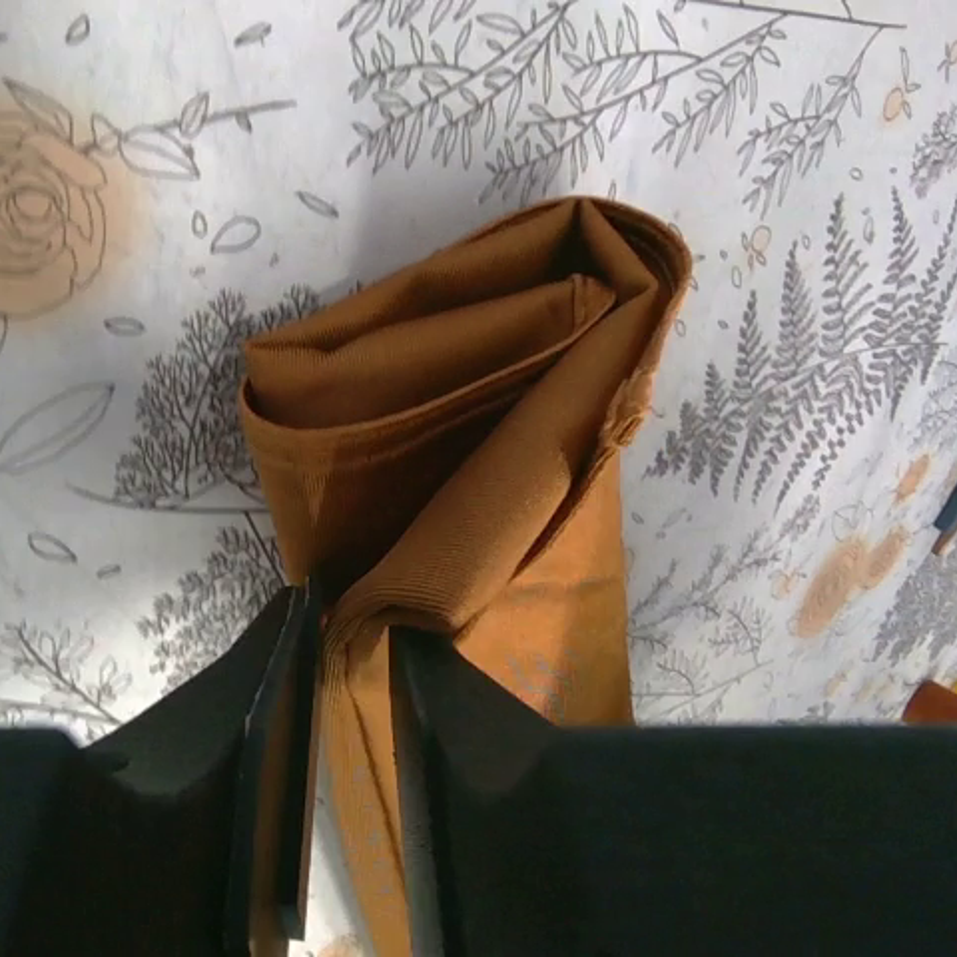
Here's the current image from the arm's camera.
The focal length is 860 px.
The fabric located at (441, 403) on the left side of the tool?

No

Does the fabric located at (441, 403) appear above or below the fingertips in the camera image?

Above

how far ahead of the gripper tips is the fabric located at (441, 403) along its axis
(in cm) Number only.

2.2

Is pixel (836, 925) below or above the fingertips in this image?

Below

